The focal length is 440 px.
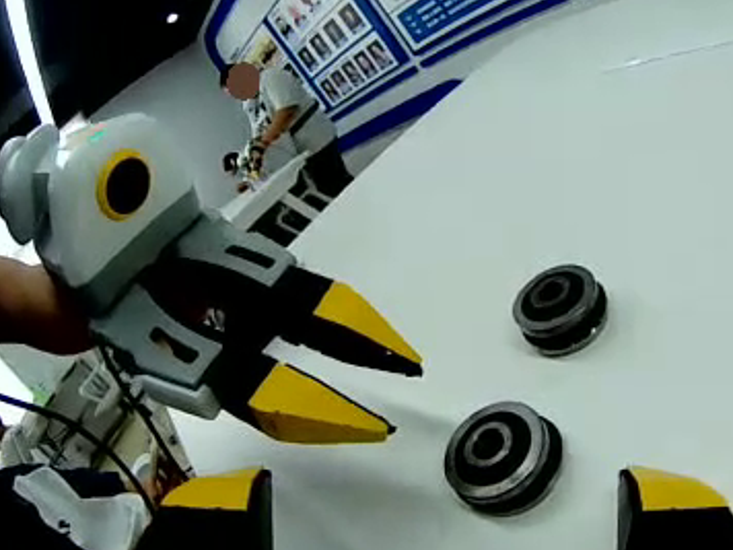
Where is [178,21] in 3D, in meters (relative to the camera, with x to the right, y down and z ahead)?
(-2.109, -2.595, 3.736)

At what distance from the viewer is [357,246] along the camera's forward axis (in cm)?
46.8

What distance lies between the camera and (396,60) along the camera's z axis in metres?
2.82

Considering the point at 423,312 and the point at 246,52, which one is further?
the point at 246,52

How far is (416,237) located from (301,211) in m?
1.88

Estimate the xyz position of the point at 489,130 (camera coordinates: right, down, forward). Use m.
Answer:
(0.146, -0.178, 0.500)

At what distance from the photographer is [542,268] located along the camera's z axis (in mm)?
233

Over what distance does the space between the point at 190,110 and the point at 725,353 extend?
4.77m

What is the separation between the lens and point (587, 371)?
0.16 m

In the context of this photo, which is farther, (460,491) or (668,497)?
(460,491)

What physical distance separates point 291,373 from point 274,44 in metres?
3.97

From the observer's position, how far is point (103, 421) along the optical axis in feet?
9.19

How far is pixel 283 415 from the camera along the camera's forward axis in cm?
14.2

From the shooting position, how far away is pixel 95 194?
14.2 cm

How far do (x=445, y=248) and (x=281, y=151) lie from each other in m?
2.28

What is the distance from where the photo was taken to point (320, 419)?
0.465 feet

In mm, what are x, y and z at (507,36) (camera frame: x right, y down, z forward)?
(768, -1400, 2168)

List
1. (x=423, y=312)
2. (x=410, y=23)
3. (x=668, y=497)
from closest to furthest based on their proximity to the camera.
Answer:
(x=668, y=497) < (x=423, y=312) < (x=410, y=23)

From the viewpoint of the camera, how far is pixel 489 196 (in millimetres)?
352

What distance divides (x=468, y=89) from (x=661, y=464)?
838 millimetres

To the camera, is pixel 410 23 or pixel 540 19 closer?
pixel 540 19

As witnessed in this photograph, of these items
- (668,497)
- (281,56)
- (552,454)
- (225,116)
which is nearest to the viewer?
(668,497)
